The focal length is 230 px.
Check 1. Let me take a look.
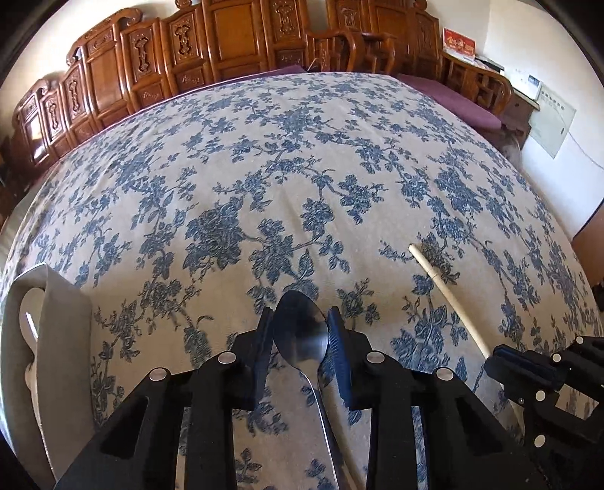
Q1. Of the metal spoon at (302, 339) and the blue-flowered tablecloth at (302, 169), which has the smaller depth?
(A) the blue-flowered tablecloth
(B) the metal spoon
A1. B

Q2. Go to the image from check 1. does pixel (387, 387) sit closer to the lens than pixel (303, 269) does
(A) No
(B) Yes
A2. B

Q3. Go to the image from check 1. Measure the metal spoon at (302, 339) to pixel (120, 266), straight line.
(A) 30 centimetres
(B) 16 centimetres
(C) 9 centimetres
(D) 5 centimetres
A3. B

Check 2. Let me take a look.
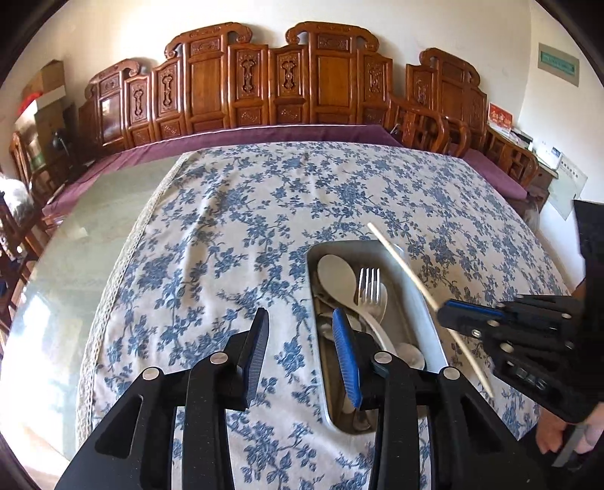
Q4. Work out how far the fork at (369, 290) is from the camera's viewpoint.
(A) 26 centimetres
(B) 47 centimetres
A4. A

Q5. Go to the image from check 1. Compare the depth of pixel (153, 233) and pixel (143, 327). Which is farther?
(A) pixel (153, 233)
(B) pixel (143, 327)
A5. A

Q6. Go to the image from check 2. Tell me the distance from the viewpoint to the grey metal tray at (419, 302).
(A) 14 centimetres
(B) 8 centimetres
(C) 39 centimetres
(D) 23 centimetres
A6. D

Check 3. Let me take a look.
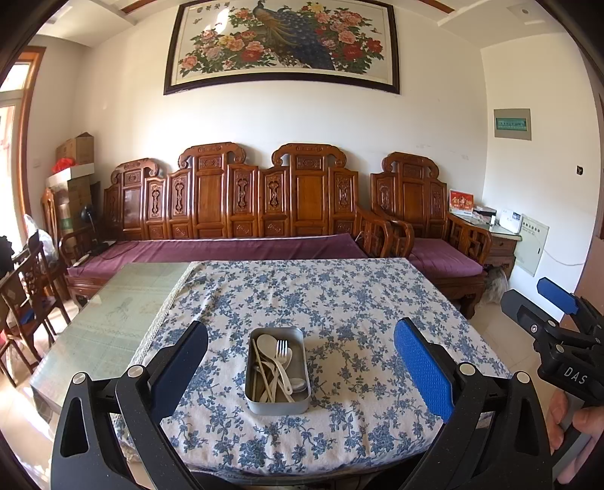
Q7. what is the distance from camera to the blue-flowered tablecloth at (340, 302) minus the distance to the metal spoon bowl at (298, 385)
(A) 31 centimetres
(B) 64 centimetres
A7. A

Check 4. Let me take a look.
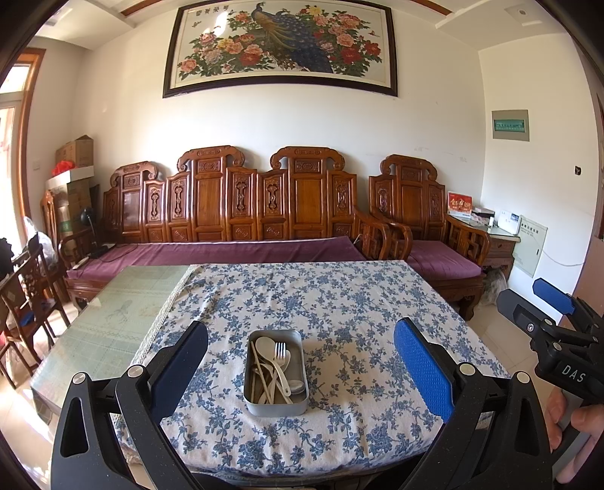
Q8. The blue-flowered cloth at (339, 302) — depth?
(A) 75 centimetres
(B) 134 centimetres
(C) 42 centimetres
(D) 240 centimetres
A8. A

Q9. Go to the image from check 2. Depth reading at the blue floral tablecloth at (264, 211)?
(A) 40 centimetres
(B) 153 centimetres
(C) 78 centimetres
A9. A

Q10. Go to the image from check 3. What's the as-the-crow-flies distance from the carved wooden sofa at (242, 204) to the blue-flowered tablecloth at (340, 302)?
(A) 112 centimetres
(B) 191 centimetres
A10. A

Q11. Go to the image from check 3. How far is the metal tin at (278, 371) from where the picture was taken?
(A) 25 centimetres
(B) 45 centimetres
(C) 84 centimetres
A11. B

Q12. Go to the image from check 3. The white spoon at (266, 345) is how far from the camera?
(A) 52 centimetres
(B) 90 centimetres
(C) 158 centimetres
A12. A

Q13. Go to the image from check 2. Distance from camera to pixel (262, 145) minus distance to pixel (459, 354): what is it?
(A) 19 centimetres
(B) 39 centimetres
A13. B

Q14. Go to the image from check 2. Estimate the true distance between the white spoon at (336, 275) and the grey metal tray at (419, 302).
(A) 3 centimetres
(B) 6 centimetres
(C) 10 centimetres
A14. C

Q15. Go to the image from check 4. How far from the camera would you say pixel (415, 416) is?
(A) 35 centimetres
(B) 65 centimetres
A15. A

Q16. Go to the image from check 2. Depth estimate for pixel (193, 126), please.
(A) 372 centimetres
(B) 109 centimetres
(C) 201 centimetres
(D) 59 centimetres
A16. B

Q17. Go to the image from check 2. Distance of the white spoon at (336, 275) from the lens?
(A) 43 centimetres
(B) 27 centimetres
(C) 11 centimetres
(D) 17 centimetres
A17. B

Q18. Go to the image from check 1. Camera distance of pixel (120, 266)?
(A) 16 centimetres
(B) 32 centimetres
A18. A

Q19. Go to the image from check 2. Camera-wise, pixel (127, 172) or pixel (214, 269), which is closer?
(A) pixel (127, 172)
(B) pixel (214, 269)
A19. B

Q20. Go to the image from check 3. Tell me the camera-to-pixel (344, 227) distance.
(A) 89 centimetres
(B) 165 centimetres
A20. B

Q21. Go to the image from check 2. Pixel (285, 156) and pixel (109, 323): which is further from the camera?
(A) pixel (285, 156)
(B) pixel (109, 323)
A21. A

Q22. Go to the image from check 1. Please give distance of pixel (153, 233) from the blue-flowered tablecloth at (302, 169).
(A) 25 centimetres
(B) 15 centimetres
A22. B

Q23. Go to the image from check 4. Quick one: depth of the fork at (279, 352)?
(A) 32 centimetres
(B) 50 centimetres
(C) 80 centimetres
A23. B

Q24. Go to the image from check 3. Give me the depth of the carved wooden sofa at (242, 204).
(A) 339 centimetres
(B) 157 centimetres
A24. B

